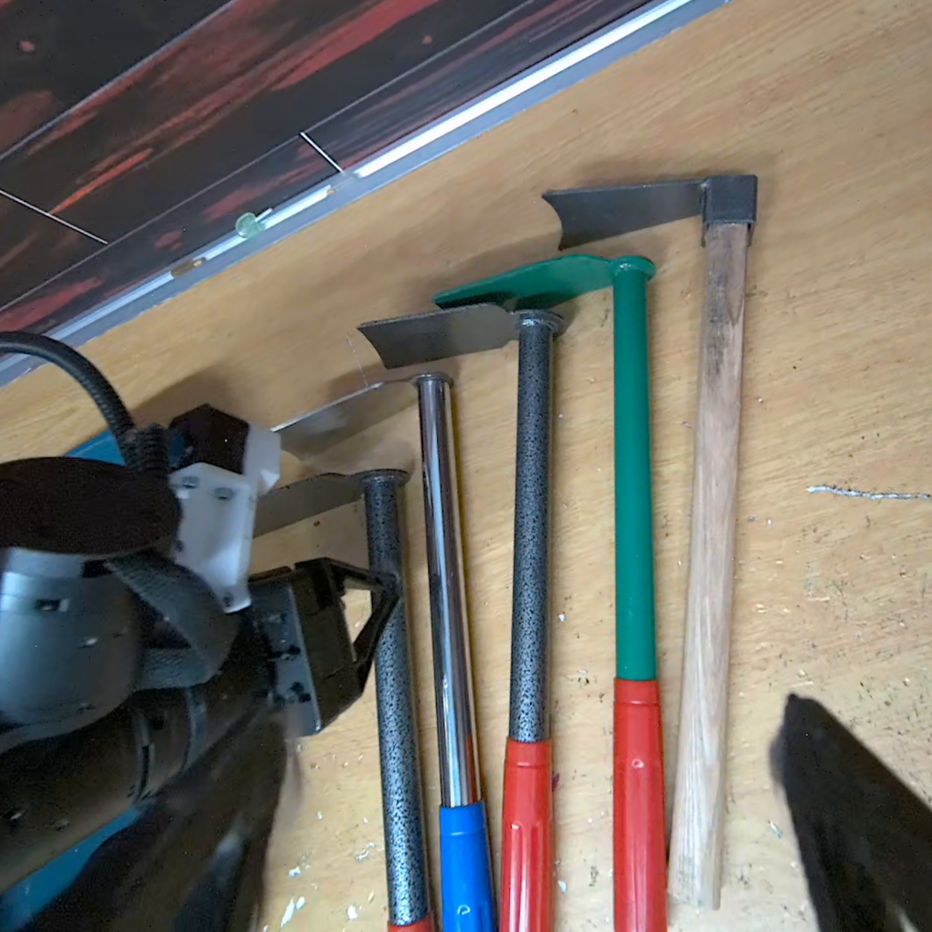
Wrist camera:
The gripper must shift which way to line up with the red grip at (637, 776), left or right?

right

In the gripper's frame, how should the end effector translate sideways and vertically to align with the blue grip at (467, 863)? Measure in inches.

left 1.1 inches; down 10.0 inches

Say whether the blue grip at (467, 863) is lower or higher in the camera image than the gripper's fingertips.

lower

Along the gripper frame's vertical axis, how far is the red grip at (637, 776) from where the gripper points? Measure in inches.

down 7.8 inches

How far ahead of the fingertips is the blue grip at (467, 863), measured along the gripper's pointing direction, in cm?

11.3 centimetres

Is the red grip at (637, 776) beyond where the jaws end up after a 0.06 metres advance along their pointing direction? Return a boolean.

true

